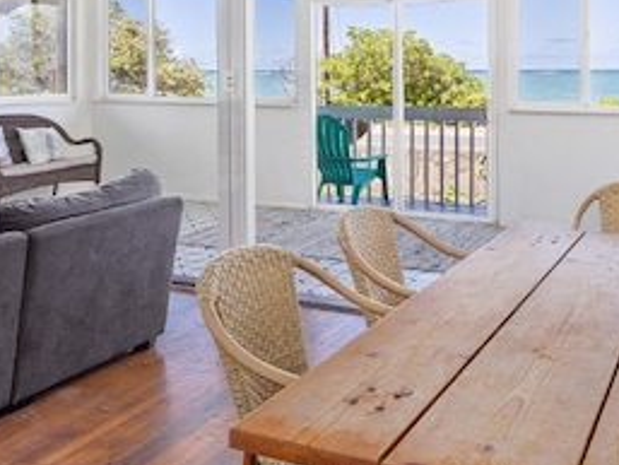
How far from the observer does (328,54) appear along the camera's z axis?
23.5ft

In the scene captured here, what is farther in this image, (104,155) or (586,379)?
(104,155)

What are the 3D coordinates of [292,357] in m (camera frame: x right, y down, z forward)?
(-0.04, 0.32, 2.11)

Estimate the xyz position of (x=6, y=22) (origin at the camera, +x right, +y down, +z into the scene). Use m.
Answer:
(-2.72, -1.92, 7.32)

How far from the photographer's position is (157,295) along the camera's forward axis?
12.8 feet

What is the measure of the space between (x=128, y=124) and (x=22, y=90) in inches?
40.3

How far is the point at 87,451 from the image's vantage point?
294cm

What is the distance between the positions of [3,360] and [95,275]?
48 cm

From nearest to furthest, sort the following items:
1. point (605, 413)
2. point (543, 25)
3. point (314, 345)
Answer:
point (605, 413)
point (314, 345)
point (543, 25)

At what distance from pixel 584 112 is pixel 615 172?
0.54 metres

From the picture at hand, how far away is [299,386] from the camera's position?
4.93ft

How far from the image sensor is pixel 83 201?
342 cm

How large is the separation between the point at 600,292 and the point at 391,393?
0.85 m

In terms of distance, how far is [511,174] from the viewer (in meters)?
6.35

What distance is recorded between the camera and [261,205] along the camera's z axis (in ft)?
25.0

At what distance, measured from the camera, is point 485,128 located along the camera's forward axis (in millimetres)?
6574

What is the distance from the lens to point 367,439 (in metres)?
1.27

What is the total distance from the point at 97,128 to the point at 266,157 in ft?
6.36

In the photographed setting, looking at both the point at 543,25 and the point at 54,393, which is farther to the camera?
the point at 543,25

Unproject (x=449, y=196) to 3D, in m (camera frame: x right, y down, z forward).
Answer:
(1.27, -0.33, 6.99)

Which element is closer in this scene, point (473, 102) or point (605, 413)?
point (605, 413)

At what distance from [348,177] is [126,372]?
3.60m

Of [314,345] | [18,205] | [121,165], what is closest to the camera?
[18,205]
